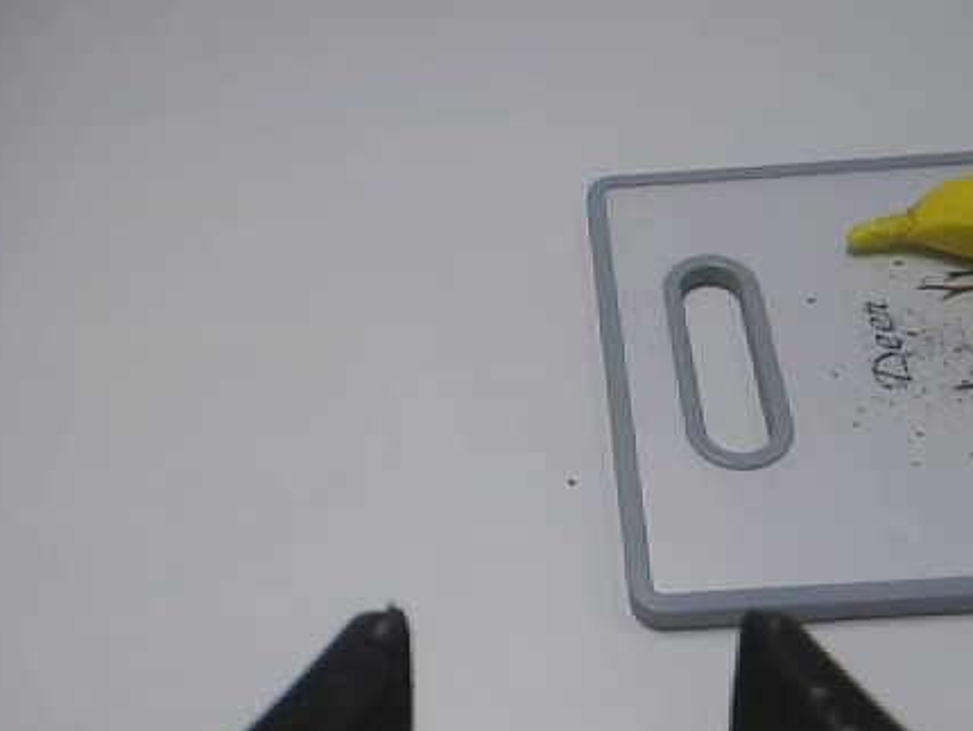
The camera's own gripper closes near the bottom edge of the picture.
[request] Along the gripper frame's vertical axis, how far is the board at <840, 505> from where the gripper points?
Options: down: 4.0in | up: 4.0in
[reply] down: 4.0in
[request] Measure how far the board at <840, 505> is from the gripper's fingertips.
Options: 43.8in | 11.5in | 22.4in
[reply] 11.5in
